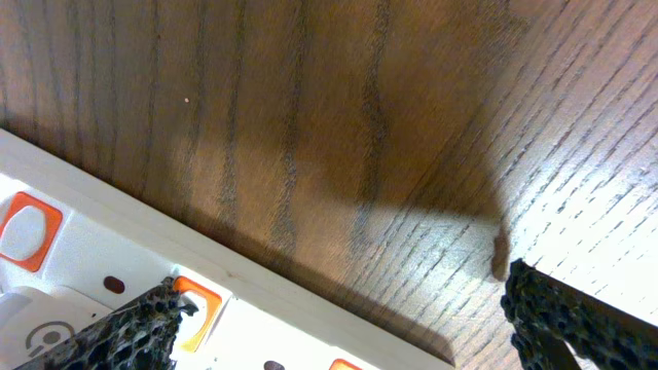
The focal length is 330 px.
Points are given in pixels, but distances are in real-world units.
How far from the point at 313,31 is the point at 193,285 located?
79 millimetres

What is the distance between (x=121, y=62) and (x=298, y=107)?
54 mm

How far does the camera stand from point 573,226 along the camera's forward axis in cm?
9.1

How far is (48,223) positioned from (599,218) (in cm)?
15.8

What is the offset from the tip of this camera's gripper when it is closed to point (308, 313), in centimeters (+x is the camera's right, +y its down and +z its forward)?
(-0.5, 0.6, 1.1)

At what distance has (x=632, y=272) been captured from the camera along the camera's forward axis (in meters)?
0.092

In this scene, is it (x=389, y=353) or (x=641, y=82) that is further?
(x=389, y=353)

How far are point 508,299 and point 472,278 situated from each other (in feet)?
0.040

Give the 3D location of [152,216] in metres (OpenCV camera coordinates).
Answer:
(-0.057, 0.011, 0.110)

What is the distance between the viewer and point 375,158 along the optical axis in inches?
3.69

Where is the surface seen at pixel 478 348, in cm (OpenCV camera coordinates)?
(5.2, 5.6, 11.3)

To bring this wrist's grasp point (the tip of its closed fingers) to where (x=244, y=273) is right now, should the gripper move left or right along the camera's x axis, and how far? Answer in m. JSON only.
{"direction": "left", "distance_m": 0.026}

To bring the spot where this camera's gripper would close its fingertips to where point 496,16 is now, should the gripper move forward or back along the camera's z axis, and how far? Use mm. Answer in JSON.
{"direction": "back", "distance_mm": 20}

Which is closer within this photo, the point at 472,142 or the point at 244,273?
the point at 472,142

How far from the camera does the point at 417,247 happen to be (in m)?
0.102

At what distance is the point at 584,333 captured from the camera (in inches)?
2.60

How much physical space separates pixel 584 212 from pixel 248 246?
3.94 inches

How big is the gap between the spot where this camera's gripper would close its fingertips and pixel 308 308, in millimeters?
14

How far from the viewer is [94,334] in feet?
0.224

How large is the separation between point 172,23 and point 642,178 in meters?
0.128

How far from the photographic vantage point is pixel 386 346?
108 millimetres

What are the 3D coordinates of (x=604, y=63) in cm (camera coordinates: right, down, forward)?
(6.3, -2.7, 7.5)

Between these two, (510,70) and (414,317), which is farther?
(414,317)

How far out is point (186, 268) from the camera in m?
0.099

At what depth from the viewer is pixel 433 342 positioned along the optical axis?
116 millimetres
